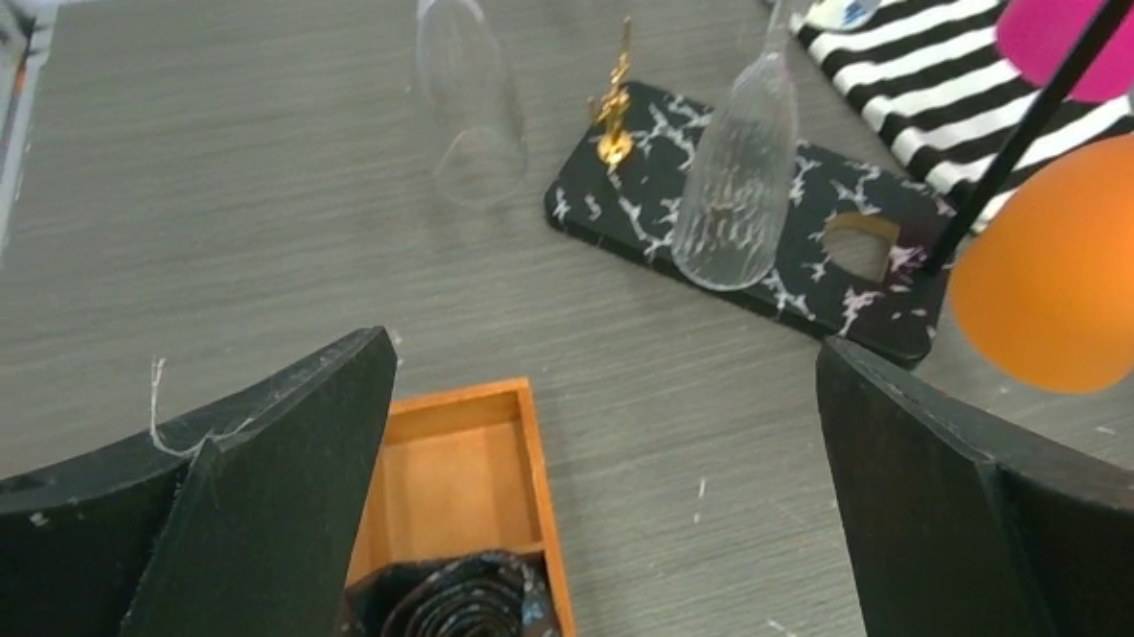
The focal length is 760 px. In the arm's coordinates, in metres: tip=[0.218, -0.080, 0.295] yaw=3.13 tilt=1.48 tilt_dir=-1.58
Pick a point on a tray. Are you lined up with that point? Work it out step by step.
Tray: at (457, 482)
Going straight down, the gripper lands at: (591, 610)
Offset right in the picture: about -0.075 m
Offset up in the picture: about 0.063 m
Picture right, in the arm's axes = (cos(yaw), sin(yaw)) = (cos(3.13), sin(3.13)) = (-1.000, 0.012)
Picture up, in the arm's axes = (-sin(yaw), cos(yaw)) = (-0.012, -1.000)
Move = offset right * picture right + offset up * picture up = -0.075 * (-1.000, 0.012) + 0.063 * (-0.012, -1.000) = (0.074, -0.064) m
Target = tip + move = (0.218, -0.080) + (0.074, -0.064) = (0.292, -0.144) m
Distance to move = sqrt(0.074^2 + (-0.064)^2) = 0.098 m
Lined up (within 0.02 m)? 0.098 >= 0.02, so no
